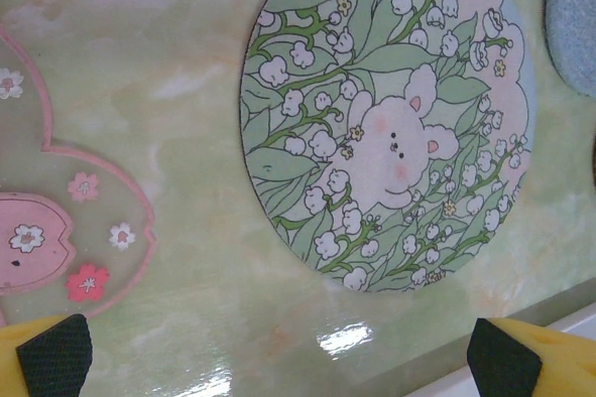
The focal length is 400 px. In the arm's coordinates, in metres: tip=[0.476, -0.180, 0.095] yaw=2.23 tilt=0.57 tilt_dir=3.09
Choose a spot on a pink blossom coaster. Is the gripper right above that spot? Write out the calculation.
Pink blossom coaster: at (52, 223)
Where the gripper would land: (208, 243)
Gap right in the picture ≈ -0.057 m
Gap up in the picture ≈ 0.013 m
Picture right, in the arm's axes = (cos(yaw), sin(yaw)) = (cos(2.23), sin(2.23)) = (-0.612, 0.790)
Picture up, in the arm's axes = (-sin(yaw), cos(yaw)) = (-0.790, -0.612)
Move = gap right × picture right + gap up × picture up = -0.057 × (-0.612, 0.790) + 0.013 × (-0.790, -0.612) = (0.025, -0.053) m
New position = tip + move = (0.476, -0.180) + (0.025, -0.053) = (0.501, -0.233) m
Distance to move = √(0.025² + (-0.053)²) = 0.059 m
Lined up (within 0.02 m)? 0.059 ≥ 0.02, so no
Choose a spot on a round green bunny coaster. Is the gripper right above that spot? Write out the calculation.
Round green bunny coaster: at (388, 92)
Where the gripper would land: (208, 243)
Gap right in the picture ≈ 0.087 m
Gap up in the picture ≈ 0.068 m
Picture right, in the arm's axes = (cos(yaw), sin(yaw)) = (cos(2.23), sin(2.23)) = (-0.612, 0.790)
Picture up, in the arm's axes = (-sin(yaw), cos(yaw)) = (-0.790, -0.612)
Move = gap right × picture right + gap up × picture up = 0.087 × (-0.612, 0.790) + 0.068 × (-0.790, -0.612) = (-0.107, 0.027) m
New position = tip + move = (0.476, -0.180) + (-0.107, 0.027) = (0.369, -0.153) m
Distance to move = √((-0.107)² + 0.027²) = 0.110 m
Lined up (within 0.02 m)? 0.110 ≥ 0.02, so no
